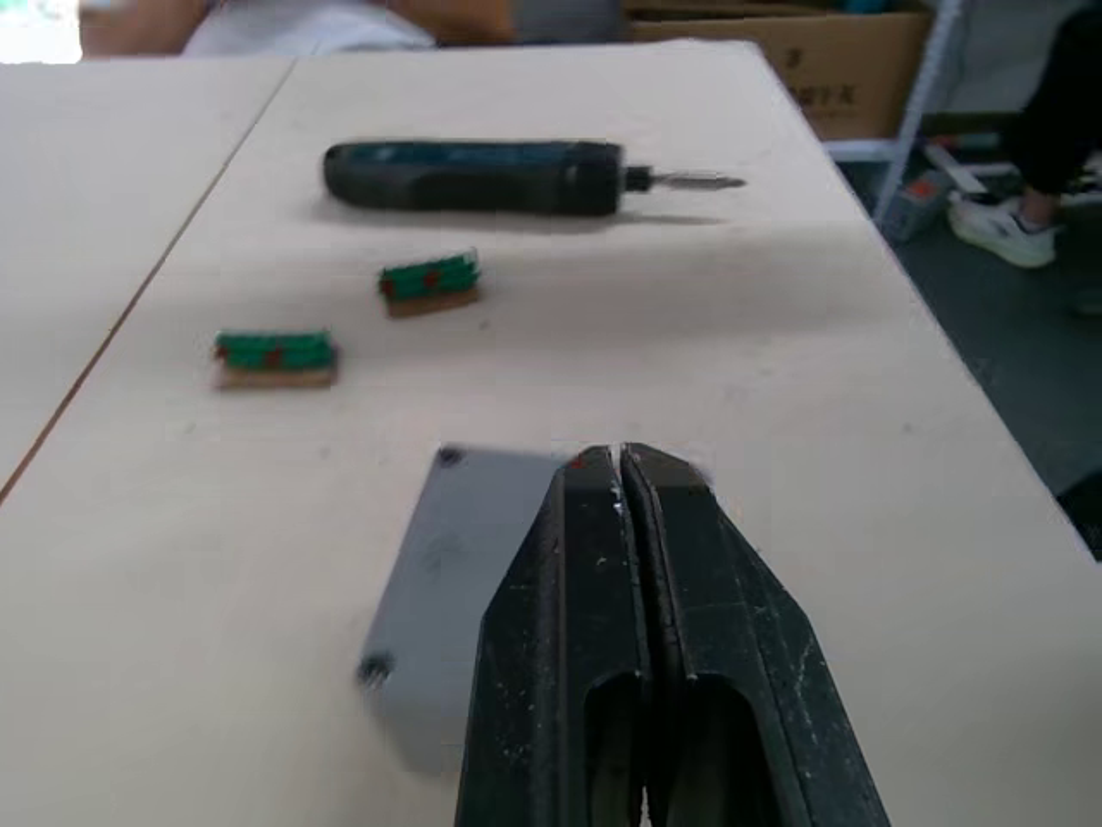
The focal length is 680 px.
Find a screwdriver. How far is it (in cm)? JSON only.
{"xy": [529, 176], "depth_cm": 36.6}
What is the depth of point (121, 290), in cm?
33.9
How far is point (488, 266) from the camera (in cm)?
35.0
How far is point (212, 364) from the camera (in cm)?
29.9
